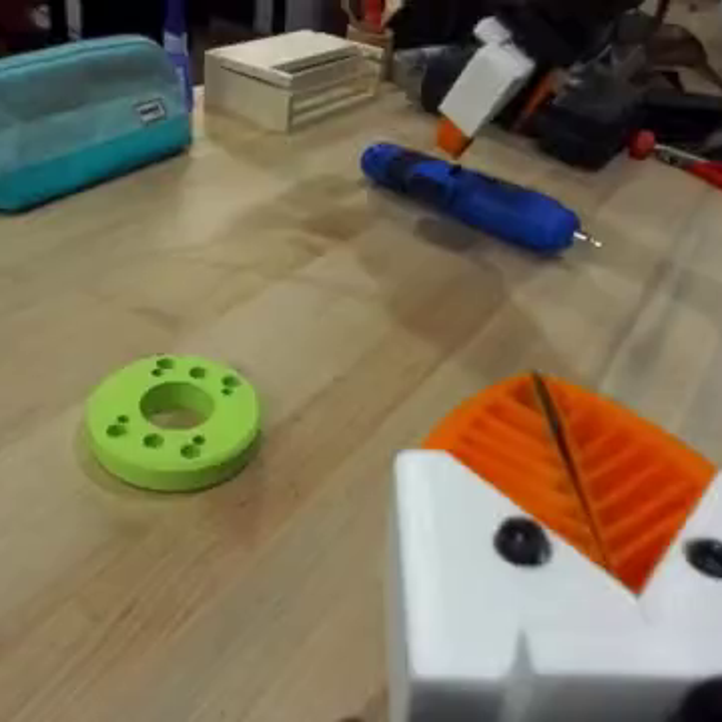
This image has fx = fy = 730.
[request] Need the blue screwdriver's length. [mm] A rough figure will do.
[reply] 229 mm
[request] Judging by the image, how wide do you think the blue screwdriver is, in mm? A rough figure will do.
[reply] 45 mm
